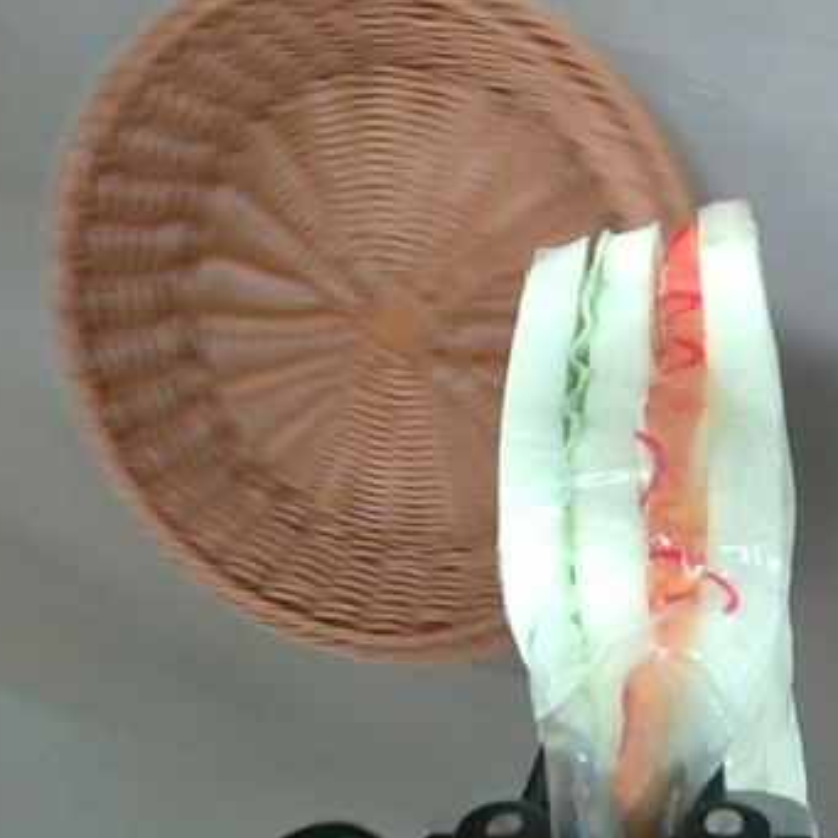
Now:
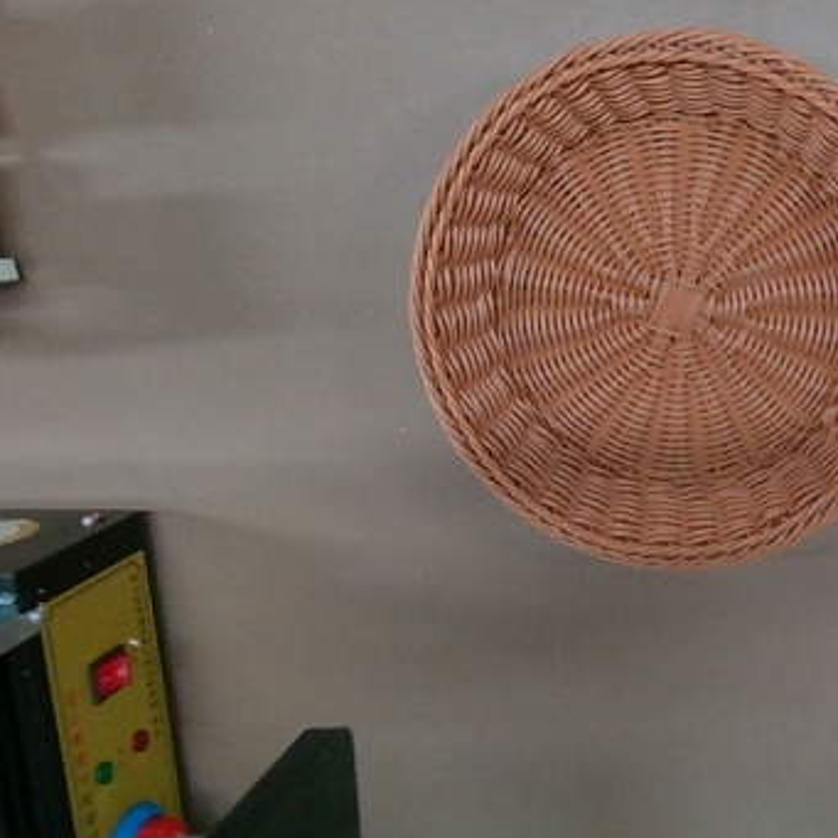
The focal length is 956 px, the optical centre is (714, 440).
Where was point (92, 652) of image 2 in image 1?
out of view
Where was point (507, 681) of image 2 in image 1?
[119, 682]
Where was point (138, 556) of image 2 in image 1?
out of view
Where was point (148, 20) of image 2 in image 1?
out of view
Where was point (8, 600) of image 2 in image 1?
out of view
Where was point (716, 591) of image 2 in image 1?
[377, 671]
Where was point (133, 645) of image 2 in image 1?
out of view
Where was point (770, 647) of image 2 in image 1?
[423, 758]
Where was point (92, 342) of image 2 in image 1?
out of view
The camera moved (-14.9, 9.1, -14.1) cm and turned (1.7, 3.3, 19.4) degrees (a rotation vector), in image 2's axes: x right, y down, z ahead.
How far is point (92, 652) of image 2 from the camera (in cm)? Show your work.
Same point in image 1: out of view, so can't triangulate
Depth ≈ 55.0 cm
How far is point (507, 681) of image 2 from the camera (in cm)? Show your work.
Same point in image 1: (119, 682)
Lens distortion: small
Corrected for the turn = (119, 682) rotated by (-1.7, -3.3, -19.4) degrees = (160, 924)
Shift in x = 160 - 507 = -347 px
Pixels from centre = 160 - 714 = -554 px
Depth = (focal length * move right - pixels from centre * move ahead) / shift = (956 * (-14.9) - (-554) * (-14.1)) / (-347) = (-14244.4 - 7811.4) / (-347) = -22055.8 / (-347) = 63.6 cm
